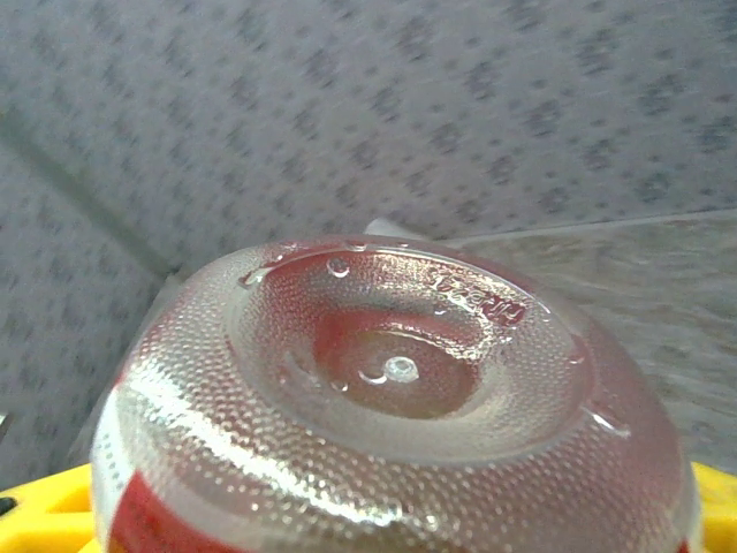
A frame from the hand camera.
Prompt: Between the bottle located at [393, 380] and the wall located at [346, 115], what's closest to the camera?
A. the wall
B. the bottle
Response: B.

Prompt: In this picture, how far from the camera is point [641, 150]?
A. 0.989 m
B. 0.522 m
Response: B.

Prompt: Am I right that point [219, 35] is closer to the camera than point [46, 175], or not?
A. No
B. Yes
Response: B.

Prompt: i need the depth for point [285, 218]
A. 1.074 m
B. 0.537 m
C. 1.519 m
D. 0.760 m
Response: D.

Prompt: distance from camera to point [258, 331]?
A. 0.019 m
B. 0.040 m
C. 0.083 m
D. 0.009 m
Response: C.

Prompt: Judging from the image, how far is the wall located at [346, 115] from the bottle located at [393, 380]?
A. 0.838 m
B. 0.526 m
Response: B.

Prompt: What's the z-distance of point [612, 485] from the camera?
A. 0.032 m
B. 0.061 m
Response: B.

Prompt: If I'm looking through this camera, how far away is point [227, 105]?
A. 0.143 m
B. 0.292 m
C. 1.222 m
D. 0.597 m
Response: D.

